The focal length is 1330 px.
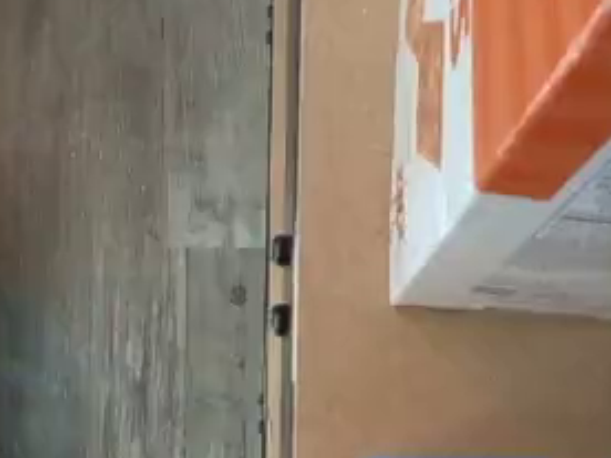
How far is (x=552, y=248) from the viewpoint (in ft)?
0.782

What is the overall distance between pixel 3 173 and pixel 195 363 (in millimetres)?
214

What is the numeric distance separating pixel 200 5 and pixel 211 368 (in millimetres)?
296

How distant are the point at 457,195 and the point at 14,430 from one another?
0.862 m

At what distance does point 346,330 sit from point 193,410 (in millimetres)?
727

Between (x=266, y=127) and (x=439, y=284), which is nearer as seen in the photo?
(x=439, y=284)

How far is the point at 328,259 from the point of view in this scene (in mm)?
331

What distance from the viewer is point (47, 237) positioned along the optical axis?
1061mm

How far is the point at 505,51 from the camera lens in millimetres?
179

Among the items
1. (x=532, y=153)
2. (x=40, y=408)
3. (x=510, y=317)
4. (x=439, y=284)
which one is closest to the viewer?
(x=532, y=153)

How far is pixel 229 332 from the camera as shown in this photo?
1052 millimetres

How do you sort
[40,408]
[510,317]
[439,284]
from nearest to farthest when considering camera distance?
1. [439,284]
2. [510,317]
3. [40,408]

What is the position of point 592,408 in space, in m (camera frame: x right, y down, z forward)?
(0.071, 0.044, 0.326)

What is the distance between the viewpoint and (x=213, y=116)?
3.563 feet

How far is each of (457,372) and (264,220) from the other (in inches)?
29.50

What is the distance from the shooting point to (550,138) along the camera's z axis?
17.1 cm

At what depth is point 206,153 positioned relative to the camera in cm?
108.0

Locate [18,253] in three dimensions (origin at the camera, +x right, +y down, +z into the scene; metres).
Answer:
(-0.225, 0.020, 1.058)

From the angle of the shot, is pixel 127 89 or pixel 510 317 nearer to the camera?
pixel 510 317

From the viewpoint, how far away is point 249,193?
3.527 ft

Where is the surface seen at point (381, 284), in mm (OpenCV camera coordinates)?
(19, 14, 330)

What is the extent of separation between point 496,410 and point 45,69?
82.2 centimetres

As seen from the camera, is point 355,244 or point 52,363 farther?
point 52,363
